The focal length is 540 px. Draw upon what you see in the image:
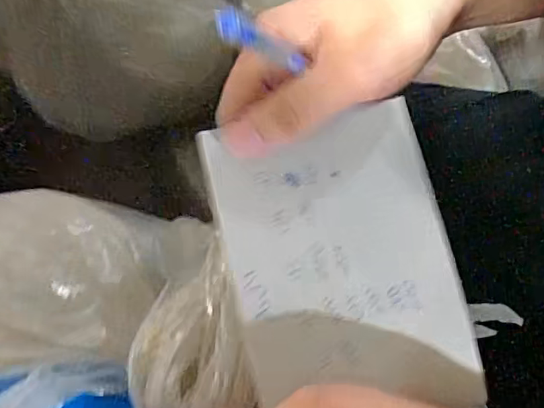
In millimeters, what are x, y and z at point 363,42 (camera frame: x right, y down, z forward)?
(39, -69, 229)

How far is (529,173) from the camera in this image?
0.37 m

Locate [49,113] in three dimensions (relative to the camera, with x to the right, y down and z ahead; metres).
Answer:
(-0.199, -0.082, 0.525)

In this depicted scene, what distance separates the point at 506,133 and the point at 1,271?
0.32 meters

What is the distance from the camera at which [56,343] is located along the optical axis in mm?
271

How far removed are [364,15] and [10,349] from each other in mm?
220

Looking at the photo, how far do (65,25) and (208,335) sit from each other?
0.32m

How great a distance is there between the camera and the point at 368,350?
0.23 metres

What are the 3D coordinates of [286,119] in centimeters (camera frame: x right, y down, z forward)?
(0.7, -3.6, 23.5)

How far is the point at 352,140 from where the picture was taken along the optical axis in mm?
254

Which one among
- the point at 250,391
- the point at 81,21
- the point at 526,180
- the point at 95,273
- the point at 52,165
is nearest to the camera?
the point at 250,391

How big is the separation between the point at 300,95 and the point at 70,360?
0.16 meters

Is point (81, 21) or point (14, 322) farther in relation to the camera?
point (81, 21)

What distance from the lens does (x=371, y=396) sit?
0.21m

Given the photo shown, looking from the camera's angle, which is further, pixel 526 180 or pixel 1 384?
pixel 526 180

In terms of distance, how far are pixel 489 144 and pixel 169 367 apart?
0.873 ft

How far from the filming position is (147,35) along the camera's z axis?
0.44 metres

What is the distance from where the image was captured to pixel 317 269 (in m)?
0.24

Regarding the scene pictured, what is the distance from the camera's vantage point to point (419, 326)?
23.7 centimetres

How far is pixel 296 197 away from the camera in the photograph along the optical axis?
24.7cm

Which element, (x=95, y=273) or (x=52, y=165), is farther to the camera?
(x=52, y=165)

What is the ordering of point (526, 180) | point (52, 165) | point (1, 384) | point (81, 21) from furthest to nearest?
1. point (52, 165)
2. point (81, 21)
3. point (526, 180)
4. point (1, 384)

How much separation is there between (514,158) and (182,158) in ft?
1.04
